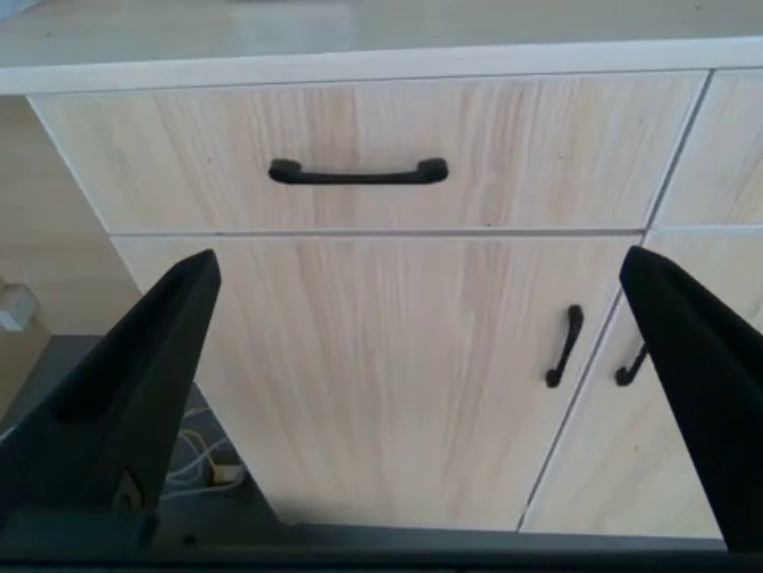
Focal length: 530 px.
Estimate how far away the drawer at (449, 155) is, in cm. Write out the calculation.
Real size ≈ 42.8 cm
Endpoints: (72, 167), (671, 149)
Apparent size = √((671 - 72)² + (167 - 149)²) = 599 px
Distance from the camera = focal length · real size / apparent size = 530 · 42.8 / 599 = 37.9 cm
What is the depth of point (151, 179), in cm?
39.0
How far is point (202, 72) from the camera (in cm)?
32.9
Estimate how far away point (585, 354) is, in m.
0.536
